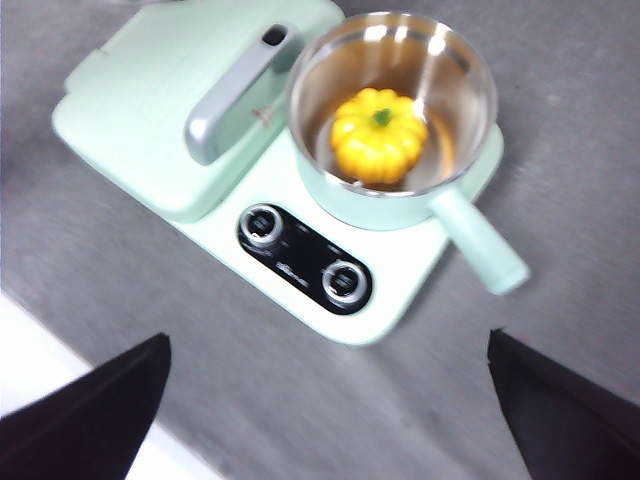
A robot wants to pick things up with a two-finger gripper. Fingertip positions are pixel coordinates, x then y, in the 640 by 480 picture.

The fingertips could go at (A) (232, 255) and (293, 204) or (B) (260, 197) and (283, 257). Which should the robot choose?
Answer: B

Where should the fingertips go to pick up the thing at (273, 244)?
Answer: [[243, 191], [279, 273]]

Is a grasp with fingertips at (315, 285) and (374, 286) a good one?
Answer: Yes

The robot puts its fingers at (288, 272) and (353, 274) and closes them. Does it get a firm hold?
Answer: No

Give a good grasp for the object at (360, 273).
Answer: [[312, 284], [377, 287]]

